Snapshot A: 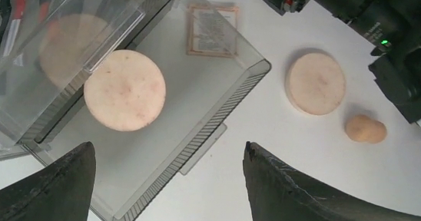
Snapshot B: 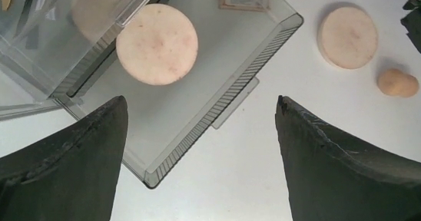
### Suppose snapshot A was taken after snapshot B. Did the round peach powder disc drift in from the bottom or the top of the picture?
the top

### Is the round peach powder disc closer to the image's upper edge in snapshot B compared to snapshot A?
yes

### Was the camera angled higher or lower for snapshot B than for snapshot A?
lower

